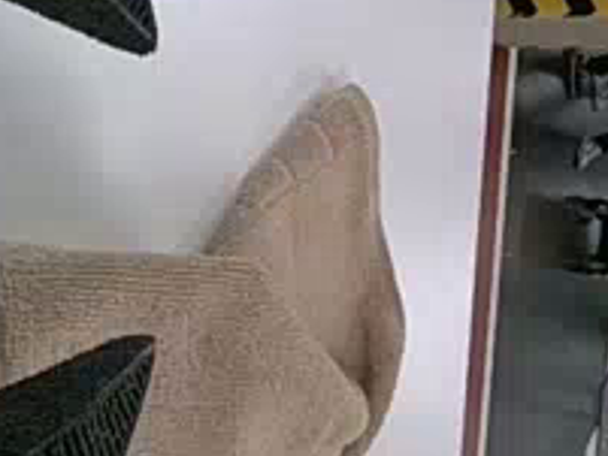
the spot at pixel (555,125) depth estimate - 3.68m
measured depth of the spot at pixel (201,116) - 0.30m
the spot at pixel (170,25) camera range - 0.28m
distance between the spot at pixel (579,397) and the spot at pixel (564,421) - 0.53m
